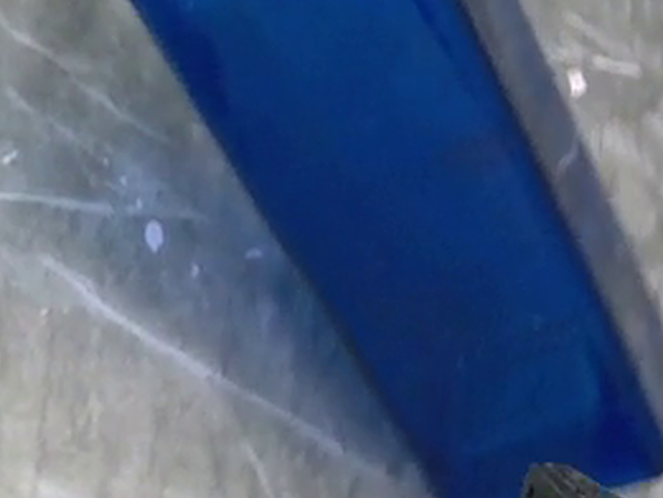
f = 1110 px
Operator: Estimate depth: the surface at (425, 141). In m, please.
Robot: around 0.231 m
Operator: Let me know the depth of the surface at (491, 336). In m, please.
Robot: around 0.253 m
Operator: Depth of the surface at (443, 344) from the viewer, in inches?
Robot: around 10.1 in
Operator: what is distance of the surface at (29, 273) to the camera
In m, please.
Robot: around 0.302 m
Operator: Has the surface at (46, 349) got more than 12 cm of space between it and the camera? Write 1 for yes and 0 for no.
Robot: 1
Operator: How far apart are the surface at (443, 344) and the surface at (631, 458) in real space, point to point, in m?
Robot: around 0.056 m
